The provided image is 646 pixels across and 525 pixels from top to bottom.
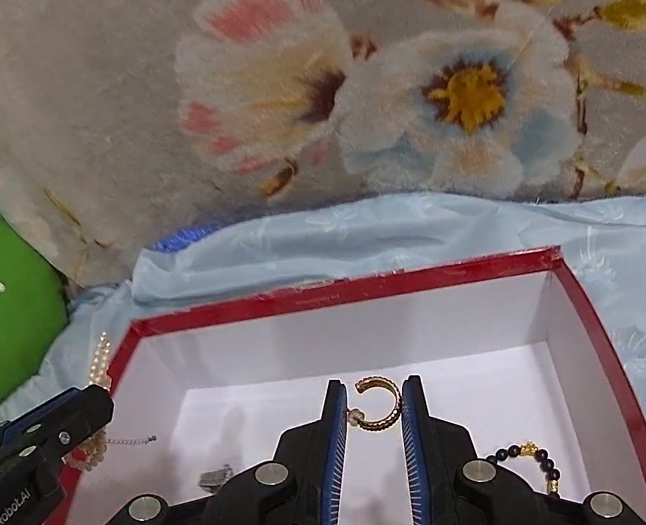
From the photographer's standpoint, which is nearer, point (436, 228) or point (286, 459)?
point (286, 459)

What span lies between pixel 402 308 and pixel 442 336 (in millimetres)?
40

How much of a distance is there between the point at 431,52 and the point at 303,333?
23.2cm

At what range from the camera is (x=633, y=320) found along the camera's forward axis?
9.76 inches

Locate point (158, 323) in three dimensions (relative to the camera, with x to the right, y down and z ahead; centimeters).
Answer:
(-13.1, 4.6, 31.1)

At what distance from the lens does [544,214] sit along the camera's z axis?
31.7 centimetres

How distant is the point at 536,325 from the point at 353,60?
0.800ft

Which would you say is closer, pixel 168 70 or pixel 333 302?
pixel 333 302

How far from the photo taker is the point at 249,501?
2.70 inches

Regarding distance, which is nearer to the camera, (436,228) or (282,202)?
(436,228)

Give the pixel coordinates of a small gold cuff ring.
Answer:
[376, 405]

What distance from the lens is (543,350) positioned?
27.2 cm

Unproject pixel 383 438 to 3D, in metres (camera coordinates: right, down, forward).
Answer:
(0.039, 0.119, 0.263)

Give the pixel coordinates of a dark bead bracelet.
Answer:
[538,454]

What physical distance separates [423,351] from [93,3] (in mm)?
405

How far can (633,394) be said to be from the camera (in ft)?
0.460

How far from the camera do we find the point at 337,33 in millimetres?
286

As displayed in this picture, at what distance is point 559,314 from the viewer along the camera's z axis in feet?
0.772

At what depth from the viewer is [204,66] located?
317 mm

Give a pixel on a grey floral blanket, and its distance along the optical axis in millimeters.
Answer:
[373, 8], 267 millimeters
